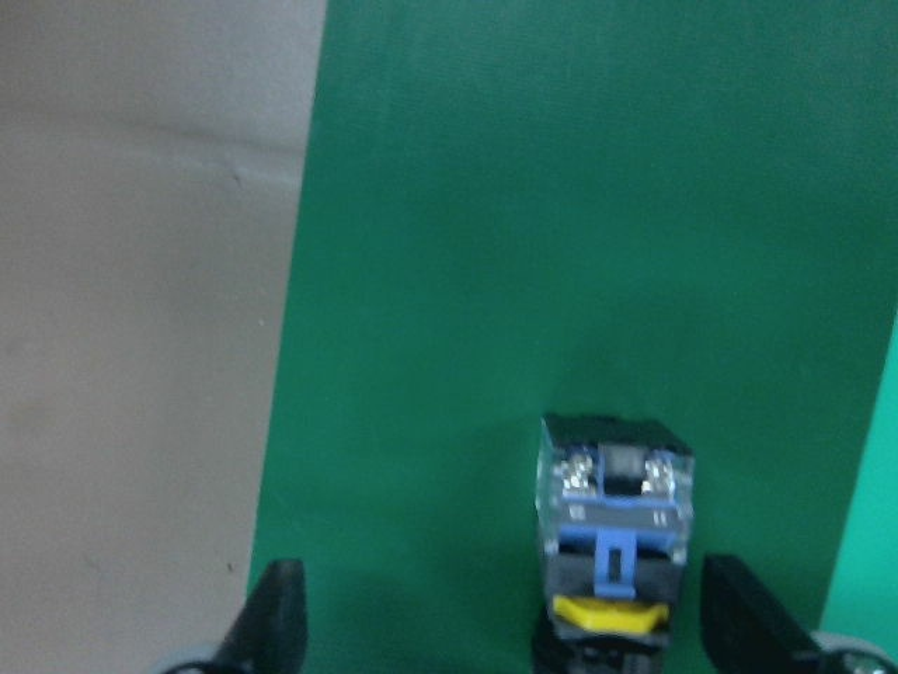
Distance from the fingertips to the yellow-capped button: 27 millimetres.
